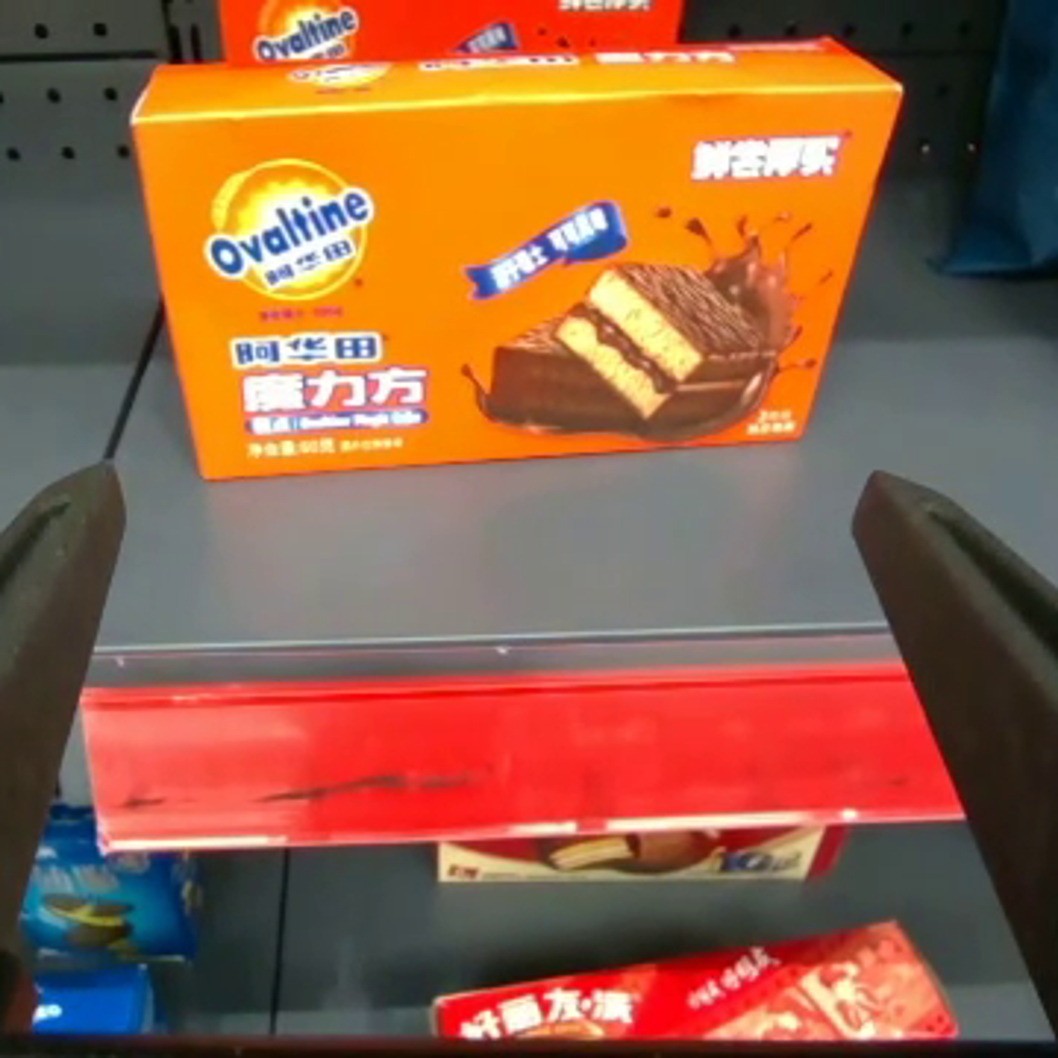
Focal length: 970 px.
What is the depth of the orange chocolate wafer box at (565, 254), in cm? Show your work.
Real size ≈ 17.5 cm
Edges: (161, 275), (859, 240)
Size in the image = √((859 − 161)² + (275 − 240)²) = 699 px
Distance = focal length × real size ÷ size in the image = 970 × 17.5 ÷ 699 = 24.3 cm
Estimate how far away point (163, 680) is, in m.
0.226
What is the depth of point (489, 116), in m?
0.218
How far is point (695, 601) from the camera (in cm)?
23.4
